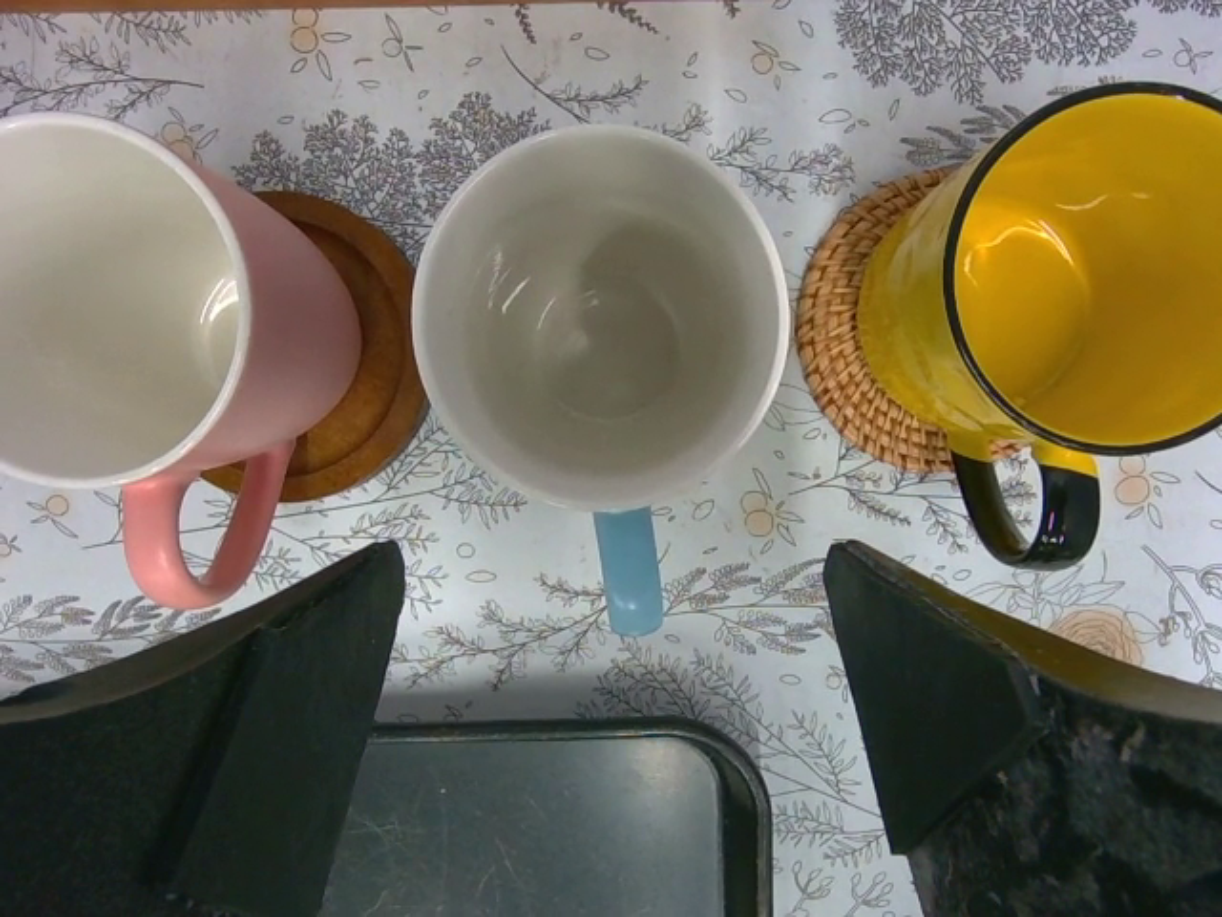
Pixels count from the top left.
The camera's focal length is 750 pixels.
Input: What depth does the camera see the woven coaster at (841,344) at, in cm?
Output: 26.3 centimeters.
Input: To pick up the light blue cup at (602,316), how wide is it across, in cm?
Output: 7.9 centimeters.
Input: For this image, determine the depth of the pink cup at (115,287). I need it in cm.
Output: 20.9 centimeters.
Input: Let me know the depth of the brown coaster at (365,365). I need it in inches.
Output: 10.4 inches.
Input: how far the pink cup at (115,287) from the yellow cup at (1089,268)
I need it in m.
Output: 0.302 meters.
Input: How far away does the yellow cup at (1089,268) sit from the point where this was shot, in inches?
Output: 9.7 inches.
